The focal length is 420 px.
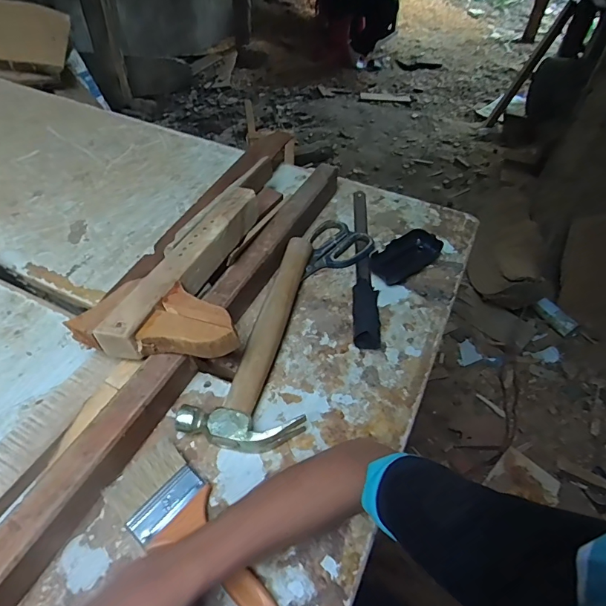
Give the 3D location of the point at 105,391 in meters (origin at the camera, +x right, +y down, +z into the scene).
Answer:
(-0.199, 0.089, 0.424)

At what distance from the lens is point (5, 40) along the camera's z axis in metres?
1.467

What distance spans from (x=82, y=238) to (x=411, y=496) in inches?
22.39

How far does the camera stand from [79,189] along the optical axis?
70.7 cm

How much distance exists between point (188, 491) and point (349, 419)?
0.567 feet

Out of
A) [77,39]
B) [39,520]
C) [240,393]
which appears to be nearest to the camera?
[39,520]

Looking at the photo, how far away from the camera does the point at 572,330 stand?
1496mm

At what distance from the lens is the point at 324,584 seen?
0.350 m

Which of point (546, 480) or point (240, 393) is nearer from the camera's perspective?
point (240, 393)

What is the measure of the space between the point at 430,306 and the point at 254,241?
24.7 centimetres

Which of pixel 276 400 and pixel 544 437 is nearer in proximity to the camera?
pixel 276 400

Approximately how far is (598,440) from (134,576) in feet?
4.794

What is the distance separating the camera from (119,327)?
41.5 centimetres

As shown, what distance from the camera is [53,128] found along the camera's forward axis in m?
0.840

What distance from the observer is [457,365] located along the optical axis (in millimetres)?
1400

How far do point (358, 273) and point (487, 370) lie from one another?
994 mm

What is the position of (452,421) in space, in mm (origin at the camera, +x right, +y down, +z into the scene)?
(446, 353, 1260)

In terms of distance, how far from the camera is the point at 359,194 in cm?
71.8

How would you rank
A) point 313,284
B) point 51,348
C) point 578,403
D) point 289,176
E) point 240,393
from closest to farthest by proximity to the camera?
point 240,393 < point 51,348 < point 313,284 < point 289,176 < point 578,403

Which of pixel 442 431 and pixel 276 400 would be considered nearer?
pixel 276 400

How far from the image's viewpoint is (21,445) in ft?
1.297

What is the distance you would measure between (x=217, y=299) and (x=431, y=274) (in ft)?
1.004

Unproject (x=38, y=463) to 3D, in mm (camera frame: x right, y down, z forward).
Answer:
(-242, 148, 388)
